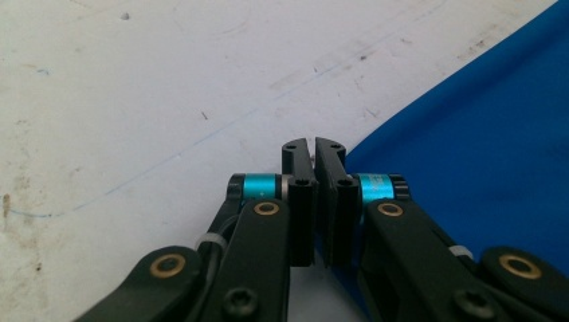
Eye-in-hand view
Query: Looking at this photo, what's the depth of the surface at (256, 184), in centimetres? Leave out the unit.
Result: 8.7
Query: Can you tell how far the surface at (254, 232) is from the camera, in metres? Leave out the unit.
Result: 0.065
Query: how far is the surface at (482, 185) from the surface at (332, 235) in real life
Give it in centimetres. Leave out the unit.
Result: 6.8
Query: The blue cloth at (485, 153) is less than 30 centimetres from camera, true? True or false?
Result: true
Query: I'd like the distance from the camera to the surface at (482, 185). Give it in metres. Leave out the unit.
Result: 0.110
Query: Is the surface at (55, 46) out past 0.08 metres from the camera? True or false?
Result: true
